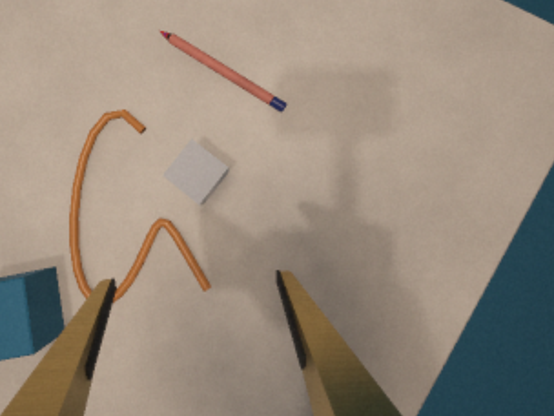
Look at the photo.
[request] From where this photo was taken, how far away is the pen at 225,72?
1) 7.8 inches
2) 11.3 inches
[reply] 2) 11.3 inches
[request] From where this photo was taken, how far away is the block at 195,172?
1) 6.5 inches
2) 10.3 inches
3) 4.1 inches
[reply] 2) 10.3 inches
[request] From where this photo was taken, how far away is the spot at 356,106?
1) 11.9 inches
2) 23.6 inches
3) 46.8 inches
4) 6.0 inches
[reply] 1) 11.9 inches
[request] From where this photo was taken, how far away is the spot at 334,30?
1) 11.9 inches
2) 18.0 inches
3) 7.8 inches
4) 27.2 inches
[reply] 1) 11.9 inches
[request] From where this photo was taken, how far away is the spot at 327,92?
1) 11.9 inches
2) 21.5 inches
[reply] 1) 11.9 inches
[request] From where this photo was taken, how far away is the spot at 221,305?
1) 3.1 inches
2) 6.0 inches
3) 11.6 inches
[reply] 3) 11.6 inches
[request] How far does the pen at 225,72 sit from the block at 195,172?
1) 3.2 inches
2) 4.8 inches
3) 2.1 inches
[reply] 1) 3.2 inches
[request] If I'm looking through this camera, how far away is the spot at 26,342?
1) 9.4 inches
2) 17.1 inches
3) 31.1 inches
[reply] 1) 9.4 inches
